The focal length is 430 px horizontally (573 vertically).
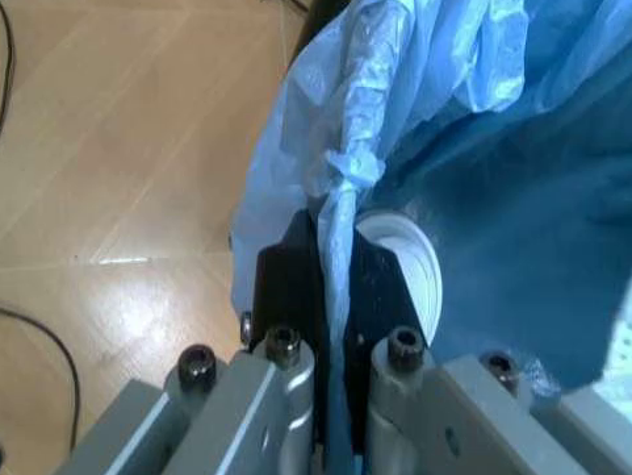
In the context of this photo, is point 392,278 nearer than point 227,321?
Yes

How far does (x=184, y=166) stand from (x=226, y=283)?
0.196 metres

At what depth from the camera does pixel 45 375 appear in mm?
710

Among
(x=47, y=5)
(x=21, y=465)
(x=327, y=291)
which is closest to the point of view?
(x=327, y=291)

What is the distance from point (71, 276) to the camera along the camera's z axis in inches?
29.41

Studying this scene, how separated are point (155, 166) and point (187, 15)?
0.262 m

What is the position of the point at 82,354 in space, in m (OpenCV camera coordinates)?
(-0.420, 0.158, 0.731)

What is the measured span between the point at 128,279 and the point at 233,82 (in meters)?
0.372

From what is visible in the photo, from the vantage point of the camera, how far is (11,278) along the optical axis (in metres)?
0.720

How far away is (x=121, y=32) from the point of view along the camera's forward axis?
843 mm

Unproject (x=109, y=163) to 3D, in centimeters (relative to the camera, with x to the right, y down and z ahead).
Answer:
(-40.2, -10.7, 79.6)

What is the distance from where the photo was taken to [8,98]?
2.515ft

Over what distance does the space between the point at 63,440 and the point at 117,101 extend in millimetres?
482

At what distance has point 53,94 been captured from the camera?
0.789 m

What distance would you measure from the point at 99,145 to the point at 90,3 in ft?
0.763

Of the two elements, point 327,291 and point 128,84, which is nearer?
point 327,291

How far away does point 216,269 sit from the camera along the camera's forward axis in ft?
2.695

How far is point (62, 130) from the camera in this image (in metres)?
0.783

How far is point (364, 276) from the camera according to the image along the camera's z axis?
0.105 meters

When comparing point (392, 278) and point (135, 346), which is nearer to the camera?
point (392, 278)

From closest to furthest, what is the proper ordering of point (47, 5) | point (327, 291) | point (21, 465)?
point (327, 291) → point (21, 465) → point (47, 5)

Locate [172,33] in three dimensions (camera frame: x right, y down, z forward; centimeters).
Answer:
(-30.2, -32.1, 87.1)

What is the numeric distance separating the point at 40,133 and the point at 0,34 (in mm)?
173
